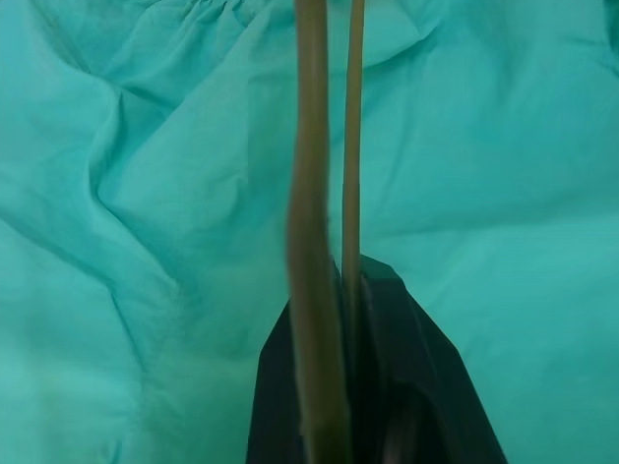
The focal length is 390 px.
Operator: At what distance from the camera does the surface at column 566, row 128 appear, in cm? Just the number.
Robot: 14.6
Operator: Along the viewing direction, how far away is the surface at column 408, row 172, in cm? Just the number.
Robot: 14.9
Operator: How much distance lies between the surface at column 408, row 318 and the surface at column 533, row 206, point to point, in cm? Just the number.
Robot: 9.7
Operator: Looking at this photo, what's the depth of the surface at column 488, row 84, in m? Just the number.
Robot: 0.155
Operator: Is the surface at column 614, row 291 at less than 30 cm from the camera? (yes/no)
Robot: Yes
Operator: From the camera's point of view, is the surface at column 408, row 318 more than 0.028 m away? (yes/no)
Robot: Yes
